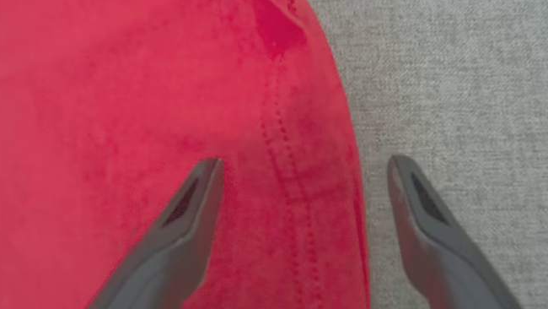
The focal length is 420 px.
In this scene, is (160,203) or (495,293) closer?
(495,293)

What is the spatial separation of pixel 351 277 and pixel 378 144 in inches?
1.46

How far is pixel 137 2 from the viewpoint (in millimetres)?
136

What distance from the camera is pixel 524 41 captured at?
11.7cm

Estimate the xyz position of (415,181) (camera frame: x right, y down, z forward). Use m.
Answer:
(0.033, 0.006, 0.094)

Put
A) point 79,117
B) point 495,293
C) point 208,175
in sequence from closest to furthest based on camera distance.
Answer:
point 495,293 → point 208,175 → point 79,117

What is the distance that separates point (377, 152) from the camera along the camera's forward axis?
114 mm

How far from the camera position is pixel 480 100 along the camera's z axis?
114mm

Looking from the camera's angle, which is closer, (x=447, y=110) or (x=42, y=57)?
(x=447, y=110)

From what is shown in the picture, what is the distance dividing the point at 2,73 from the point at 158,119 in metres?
0.054

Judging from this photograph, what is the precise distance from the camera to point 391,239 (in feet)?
0.360

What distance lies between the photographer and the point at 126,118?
13.1 centimetres

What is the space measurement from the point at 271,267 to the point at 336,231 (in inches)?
0.79

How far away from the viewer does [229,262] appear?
0.377 feet

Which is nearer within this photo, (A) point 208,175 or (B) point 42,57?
(A) point 208,175

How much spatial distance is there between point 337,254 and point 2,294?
0.095 metres

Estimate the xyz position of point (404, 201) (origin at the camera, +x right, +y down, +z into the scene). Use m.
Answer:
(0.029, 0.010, 0.089)

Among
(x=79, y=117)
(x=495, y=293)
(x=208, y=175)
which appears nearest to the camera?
(x=495, y=293)

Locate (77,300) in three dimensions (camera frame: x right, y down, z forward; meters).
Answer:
(-0.054, 0.040, 0.119)

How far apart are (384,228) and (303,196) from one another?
24 millimetres

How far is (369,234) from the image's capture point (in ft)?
0.367

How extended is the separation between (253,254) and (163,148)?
4.2cm

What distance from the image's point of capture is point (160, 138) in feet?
0.419
